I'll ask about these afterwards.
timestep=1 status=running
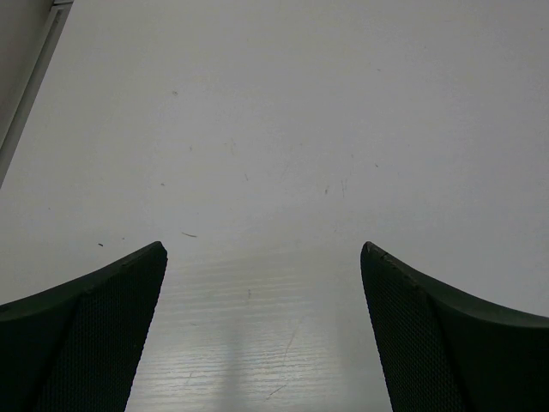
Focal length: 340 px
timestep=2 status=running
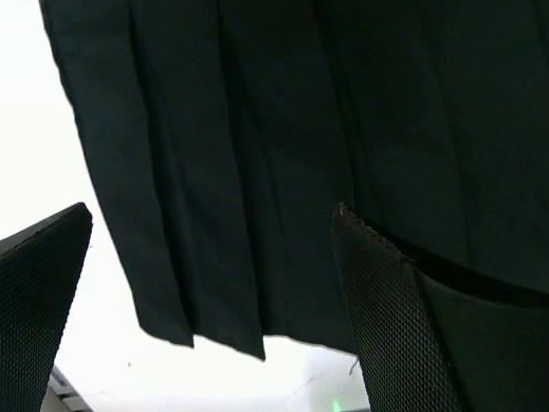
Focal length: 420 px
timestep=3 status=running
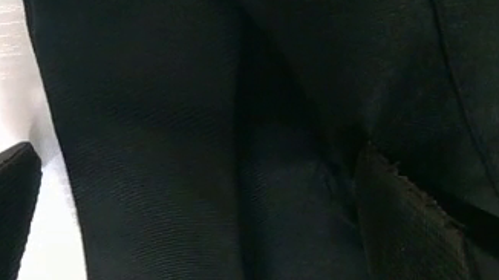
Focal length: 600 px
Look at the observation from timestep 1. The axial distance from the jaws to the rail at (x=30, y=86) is 292 millimeters.
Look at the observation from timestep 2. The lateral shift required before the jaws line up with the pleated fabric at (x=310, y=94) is 50 millimeters to the right.
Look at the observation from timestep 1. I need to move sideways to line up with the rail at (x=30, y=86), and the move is 296 millimeters to the left.
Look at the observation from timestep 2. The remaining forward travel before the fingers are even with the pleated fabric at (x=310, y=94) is 83 millimeters.
